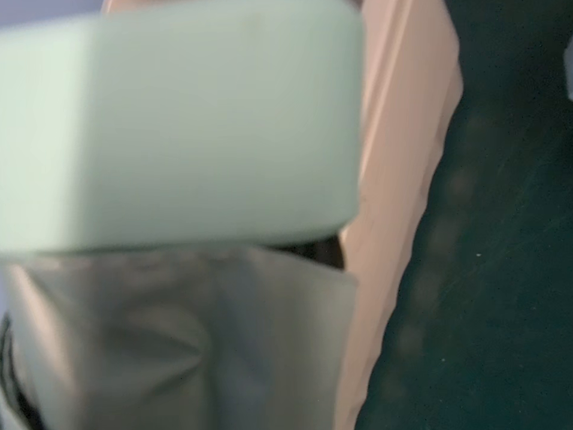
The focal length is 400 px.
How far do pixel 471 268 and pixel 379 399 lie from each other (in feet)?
0.302

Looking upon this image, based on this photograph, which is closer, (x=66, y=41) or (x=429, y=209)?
(x=66, y=41)

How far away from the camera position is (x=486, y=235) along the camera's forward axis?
258 mm

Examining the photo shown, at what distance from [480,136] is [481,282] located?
0.078 metres

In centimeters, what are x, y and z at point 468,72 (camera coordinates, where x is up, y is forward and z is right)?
(7.4, 28.2, 10.0)

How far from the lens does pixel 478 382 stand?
9.56 inches

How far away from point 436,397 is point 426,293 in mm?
57

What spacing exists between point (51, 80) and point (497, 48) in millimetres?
277

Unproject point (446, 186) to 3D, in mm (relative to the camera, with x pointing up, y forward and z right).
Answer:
(13, 274, 91)

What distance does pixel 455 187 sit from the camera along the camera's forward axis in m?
0.271

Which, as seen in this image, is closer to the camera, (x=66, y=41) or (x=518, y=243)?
(x=66, y=41)

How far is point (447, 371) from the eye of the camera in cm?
25.2

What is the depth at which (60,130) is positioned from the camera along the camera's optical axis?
47mm

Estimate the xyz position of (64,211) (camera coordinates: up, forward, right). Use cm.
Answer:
(0.1, 4.9, -2.9)

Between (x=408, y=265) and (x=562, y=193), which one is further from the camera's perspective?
(x=408, y=265)

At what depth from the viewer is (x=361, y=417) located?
0.270m

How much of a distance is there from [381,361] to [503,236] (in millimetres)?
95

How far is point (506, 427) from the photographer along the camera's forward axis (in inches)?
9.14

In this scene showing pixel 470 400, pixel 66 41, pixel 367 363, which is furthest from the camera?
pixel 367 363

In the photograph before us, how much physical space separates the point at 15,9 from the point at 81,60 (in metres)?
0.353

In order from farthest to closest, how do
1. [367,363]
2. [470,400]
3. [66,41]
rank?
[367,363]
[470,400]
[66,41]

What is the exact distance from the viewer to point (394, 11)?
0.163 m

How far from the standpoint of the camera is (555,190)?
246 mm
